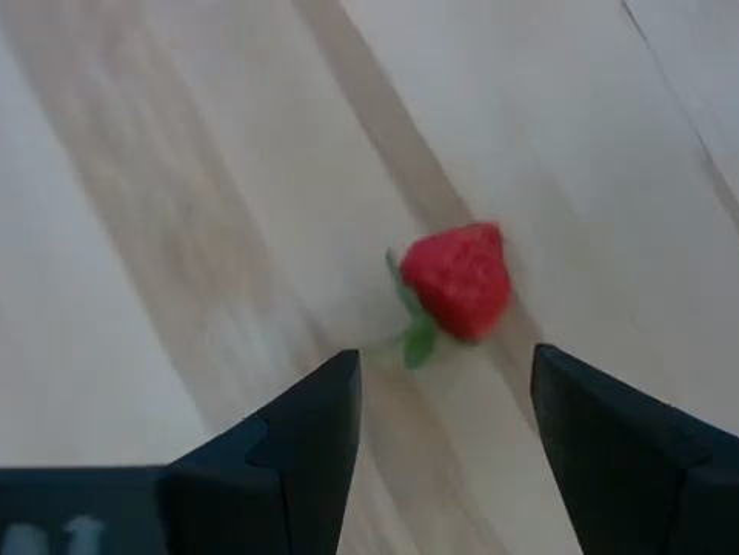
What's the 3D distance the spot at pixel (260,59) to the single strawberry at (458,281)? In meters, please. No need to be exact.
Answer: They're about 0.10 meters apart.
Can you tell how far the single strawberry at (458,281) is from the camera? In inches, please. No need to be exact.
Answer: Approximately 5 inches.
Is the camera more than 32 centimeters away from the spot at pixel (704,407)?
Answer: No.
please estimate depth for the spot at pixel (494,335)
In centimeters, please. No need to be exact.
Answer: The depth is 15 centimeters.
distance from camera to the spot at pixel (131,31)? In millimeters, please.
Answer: Somewhere near 173 millimeters.
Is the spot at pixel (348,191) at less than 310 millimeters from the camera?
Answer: Yes.
